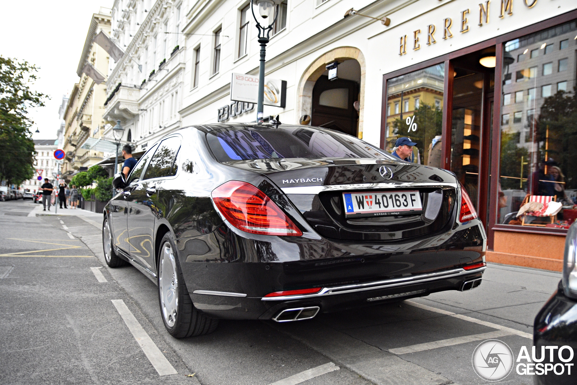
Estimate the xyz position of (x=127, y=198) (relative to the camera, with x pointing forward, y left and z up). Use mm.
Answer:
(4738, 1618, -57)

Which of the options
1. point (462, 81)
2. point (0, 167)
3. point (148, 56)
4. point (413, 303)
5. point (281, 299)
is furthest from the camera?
point (0, 167)

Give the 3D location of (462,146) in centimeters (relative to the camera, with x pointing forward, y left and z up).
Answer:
(909, -335, 89)

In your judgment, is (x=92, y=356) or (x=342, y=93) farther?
(x=342, y=93)

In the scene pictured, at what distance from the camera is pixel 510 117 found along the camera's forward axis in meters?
7.62

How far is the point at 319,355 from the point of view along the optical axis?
2.88 meters

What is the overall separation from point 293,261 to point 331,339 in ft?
3.26

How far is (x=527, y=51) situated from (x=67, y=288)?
7.22 m

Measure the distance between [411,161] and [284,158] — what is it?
645cm

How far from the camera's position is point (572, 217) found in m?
6.50

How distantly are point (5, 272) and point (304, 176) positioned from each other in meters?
4.63

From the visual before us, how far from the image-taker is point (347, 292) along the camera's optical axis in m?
2.51

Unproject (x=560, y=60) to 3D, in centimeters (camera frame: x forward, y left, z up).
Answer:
(691, -399, 194)

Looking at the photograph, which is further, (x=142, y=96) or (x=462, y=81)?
(x=142, y=96)

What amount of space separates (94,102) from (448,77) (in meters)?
64.8

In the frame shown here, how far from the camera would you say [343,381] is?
2473 millimetres

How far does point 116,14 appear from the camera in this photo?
156ft

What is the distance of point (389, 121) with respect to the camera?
33.1 feet

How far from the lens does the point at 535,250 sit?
6770 millimetres

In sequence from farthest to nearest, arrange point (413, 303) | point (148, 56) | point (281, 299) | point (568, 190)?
point (148, 56) > point (568, 190) > point (413, 303) > point (281, 299)

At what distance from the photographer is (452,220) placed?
9.67 ft

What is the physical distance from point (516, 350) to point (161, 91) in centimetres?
2757
